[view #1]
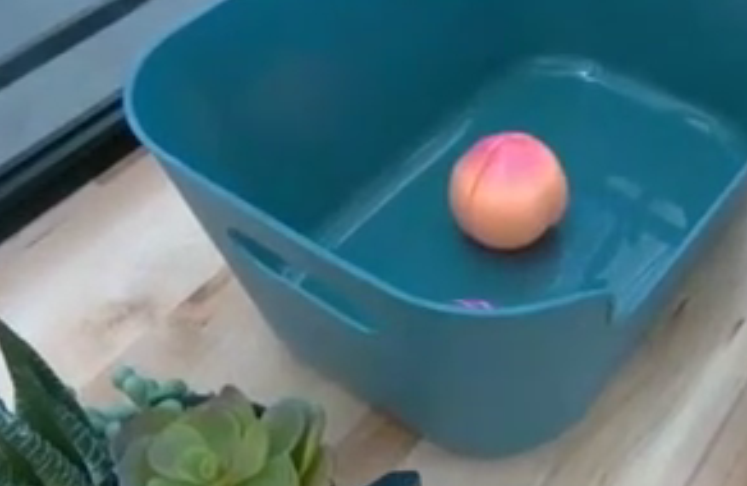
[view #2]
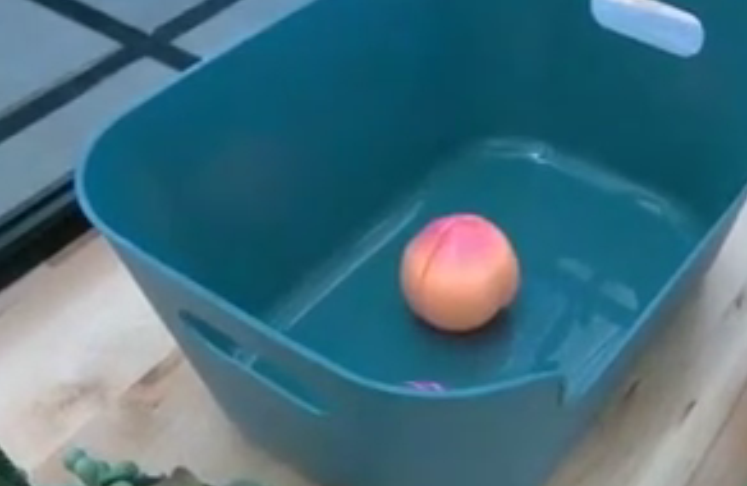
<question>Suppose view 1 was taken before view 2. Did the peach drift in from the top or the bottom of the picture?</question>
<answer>the top</answer>
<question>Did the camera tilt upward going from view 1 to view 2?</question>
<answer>yes</answer>
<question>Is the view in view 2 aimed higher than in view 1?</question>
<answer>yes</answer>
